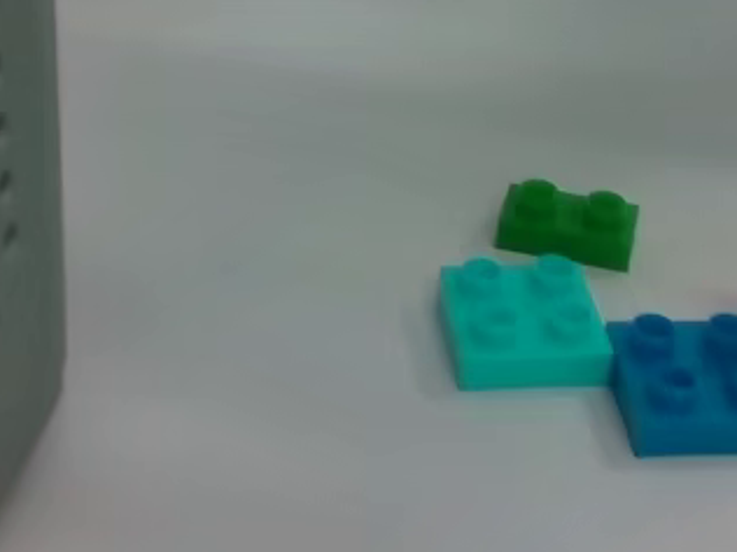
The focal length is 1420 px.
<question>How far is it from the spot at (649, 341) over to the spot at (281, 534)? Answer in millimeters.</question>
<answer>85 millimeters</answer>
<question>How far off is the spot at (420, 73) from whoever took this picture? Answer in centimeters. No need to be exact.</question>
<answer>41 centimeters</answer>
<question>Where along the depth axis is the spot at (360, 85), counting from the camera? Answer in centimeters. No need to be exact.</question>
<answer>40 centimeters</answer>
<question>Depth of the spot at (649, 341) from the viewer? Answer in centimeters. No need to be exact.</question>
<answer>29 centimeters</answer>
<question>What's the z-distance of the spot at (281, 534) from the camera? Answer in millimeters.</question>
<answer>261 millimeters</answer>
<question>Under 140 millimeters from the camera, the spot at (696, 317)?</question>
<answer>no</answer>
